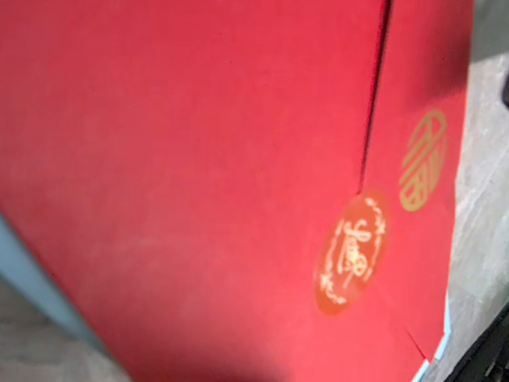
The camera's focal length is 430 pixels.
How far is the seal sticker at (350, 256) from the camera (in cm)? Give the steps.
True size ≈ 3.4 cm
Opposite edges: (330, 313), (372, 194)
Apparent size = √((372 - 330)² + (313 - 194)²) = 126 px
Depth = focal length · true size / apparent size = 430 · 3.4 / 126 = 11.6 cm
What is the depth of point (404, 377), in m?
0.21
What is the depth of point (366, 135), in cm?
10.0
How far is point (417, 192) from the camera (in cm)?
13.6
